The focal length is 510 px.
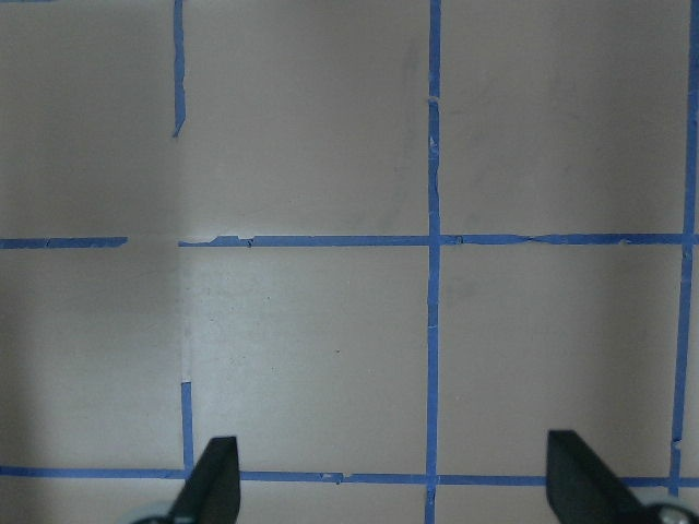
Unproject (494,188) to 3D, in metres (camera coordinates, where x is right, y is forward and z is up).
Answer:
(0.137, 0.483, 0.072)

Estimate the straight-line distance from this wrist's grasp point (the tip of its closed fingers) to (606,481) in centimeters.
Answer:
6.5

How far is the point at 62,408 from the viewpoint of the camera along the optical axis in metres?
0.521

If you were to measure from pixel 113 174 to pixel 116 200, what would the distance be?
2.6cm

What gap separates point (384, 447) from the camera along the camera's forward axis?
0.510m

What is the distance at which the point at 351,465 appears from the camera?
0.513 m

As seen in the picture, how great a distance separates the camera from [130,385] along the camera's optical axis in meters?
0.516

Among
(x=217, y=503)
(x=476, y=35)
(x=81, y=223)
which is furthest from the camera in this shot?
(x=81, y=223)

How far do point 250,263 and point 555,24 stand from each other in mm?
364

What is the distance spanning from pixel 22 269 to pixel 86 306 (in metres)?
0.076

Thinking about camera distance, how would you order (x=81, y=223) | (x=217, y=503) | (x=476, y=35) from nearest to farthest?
(x=217, y=503)
(x=476, y=35)
(x=81, y=223)

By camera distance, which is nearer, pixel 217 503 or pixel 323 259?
pixel 217 503

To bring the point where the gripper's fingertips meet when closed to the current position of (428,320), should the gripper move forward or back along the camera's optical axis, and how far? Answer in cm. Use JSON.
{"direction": "forward", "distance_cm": 33.7}

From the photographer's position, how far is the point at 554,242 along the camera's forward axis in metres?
0.485

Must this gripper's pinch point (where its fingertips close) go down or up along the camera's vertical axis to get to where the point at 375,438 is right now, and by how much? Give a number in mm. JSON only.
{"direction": "down", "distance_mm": 118}

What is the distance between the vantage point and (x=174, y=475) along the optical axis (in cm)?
52.0

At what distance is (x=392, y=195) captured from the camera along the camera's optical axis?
488 millimetres

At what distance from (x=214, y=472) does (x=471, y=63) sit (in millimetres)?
448

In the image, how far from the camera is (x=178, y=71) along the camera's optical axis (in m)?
0.487

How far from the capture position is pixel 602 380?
49.4cm

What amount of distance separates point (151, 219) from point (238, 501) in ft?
1.335

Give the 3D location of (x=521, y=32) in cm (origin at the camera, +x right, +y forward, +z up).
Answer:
(15.8, 46.9, 21.5)

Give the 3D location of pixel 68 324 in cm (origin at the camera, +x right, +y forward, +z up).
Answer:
(-28.7, 51.3, -6.2)

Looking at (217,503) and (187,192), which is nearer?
(217,503)

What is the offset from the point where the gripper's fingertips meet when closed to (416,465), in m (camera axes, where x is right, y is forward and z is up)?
(0.054, 0.349, -0.145)

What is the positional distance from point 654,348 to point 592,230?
0.428 ft
